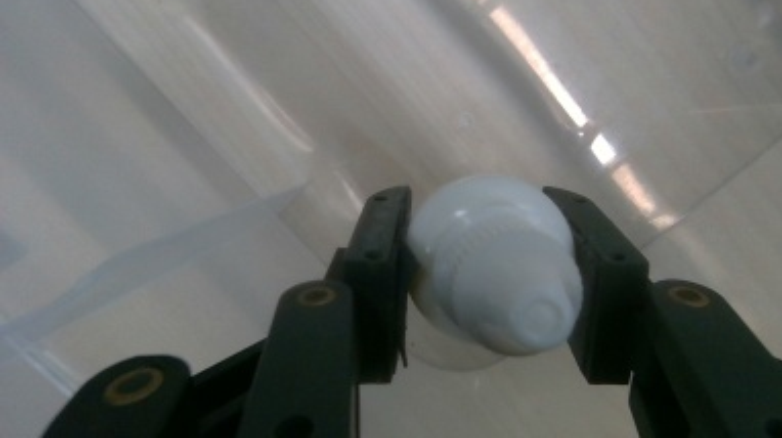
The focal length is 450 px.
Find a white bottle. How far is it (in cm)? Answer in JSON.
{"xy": [498, 285], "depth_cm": 6.6}
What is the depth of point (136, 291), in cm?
16.1
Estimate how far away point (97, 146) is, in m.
0.150
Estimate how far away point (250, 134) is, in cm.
15.0
